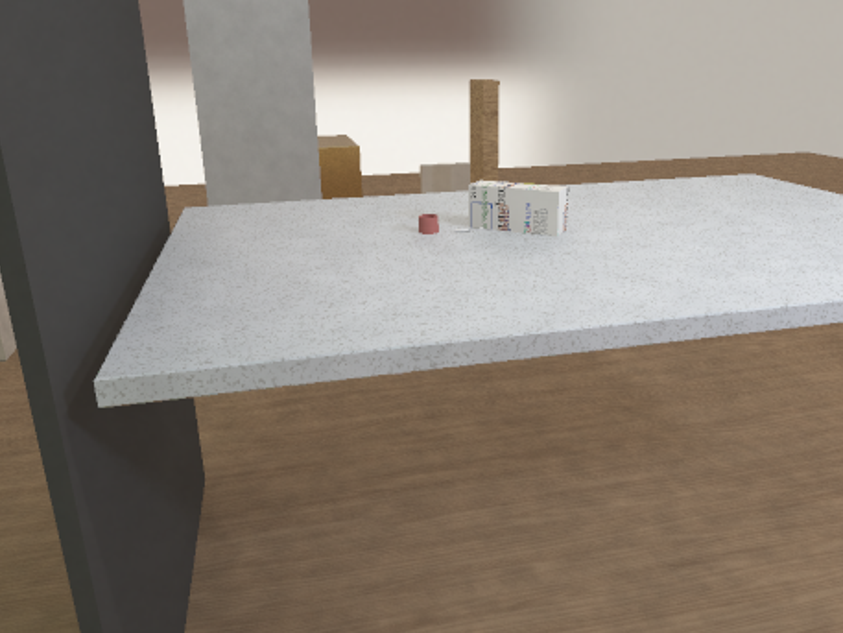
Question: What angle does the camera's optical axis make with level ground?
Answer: 20 deg

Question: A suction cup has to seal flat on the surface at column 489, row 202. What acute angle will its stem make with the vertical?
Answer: 90 deg

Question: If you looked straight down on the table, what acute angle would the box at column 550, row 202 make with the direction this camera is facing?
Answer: 60 deg

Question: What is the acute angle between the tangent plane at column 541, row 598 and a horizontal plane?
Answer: 0 deg

